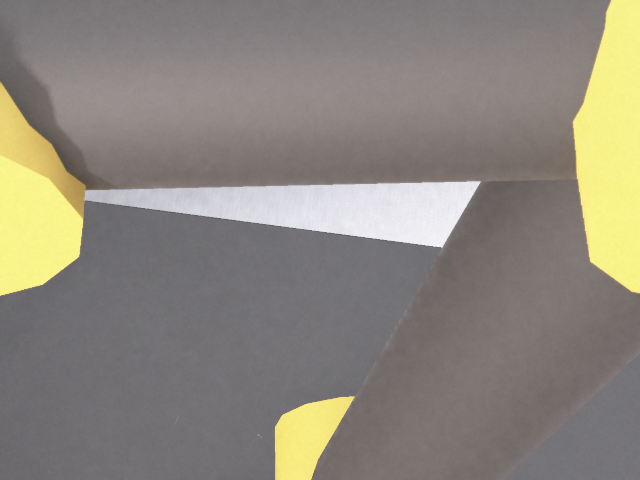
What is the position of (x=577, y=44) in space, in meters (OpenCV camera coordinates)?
(0.060, -0.045, 0.276)

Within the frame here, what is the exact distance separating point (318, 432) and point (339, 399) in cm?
2.3

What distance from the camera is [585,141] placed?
0.916 ft

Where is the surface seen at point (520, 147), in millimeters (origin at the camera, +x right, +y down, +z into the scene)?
(50, -23, 296)

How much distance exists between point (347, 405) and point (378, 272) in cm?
21.7

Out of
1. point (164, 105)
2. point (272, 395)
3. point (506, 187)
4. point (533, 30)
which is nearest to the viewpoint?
point (533, 30)

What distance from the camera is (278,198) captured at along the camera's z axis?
183.1 cm

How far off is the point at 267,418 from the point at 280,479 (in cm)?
13.4

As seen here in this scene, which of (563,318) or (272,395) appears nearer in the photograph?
(563,318)

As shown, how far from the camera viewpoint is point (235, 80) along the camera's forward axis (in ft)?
0.985

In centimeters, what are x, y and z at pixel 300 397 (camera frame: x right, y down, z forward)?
(-1.4, 11.3, 85.6)

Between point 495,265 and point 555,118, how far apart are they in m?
0.107

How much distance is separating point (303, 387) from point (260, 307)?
7.1 centimetres

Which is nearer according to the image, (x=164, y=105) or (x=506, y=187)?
(x=164, y=105)

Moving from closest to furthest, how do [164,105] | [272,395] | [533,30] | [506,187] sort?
[533,30]
[164,105]
[506,187]
[272,395]

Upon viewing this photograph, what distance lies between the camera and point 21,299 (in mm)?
894

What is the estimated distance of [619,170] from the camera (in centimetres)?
26.1

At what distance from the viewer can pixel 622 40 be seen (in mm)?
267

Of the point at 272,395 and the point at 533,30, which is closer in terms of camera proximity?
the point at 533,30

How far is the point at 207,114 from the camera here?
12.04 inches

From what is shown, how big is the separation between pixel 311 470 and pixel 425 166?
412 millimetres

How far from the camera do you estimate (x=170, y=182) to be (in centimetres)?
33.7

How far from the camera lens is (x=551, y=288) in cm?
36.9
